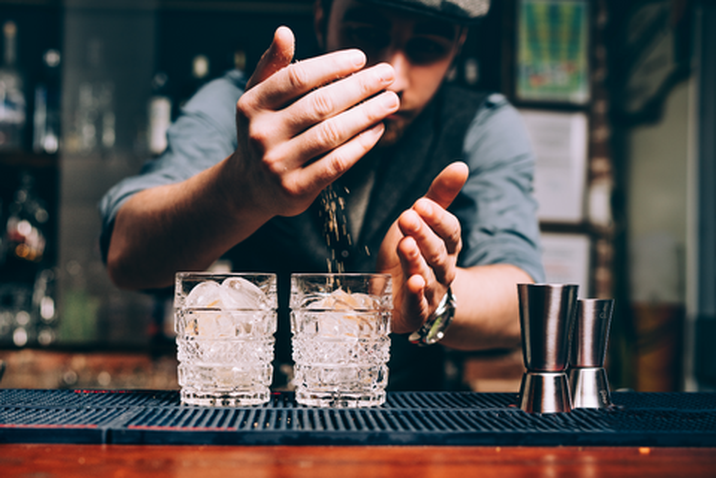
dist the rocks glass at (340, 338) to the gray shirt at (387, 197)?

34.5 cm.

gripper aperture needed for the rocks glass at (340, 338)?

7.4 cm.

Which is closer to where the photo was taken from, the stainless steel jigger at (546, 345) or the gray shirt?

The stainless steel jigger.

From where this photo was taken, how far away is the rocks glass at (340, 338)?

71.8 cm.

